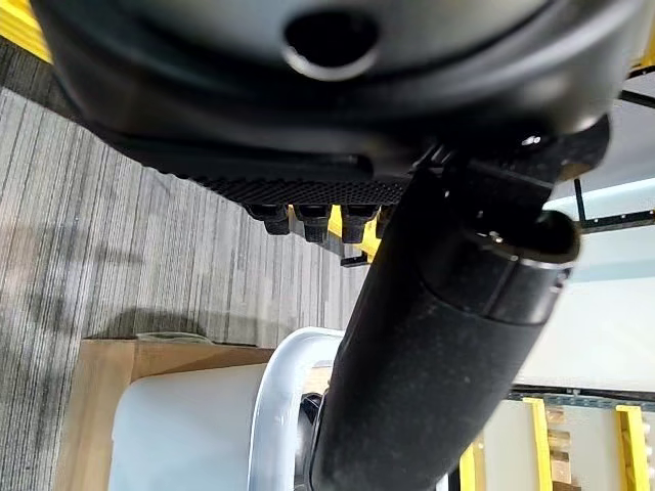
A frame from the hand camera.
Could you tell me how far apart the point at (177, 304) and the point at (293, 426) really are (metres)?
0.563 metres
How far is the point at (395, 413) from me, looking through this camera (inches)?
2.9 inches
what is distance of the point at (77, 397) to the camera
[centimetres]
50.6 centimetres
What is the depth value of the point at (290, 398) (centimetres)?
25.1 centimetres
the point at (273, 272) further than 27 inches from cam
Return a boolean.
True
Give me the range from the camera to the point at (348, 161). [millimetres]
60 millimetres
